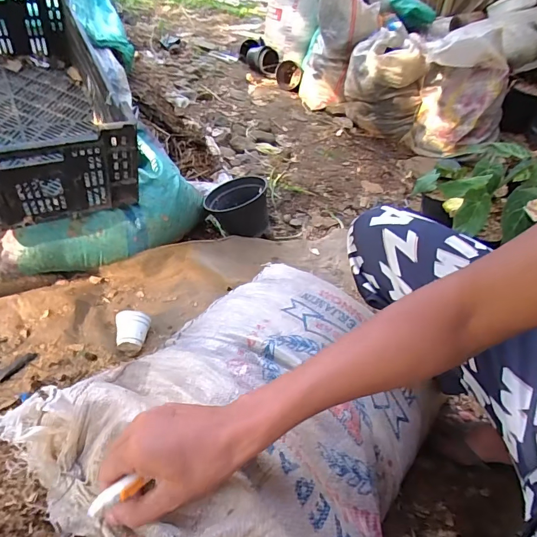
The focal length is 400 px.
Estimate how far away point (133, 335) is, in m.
0.849
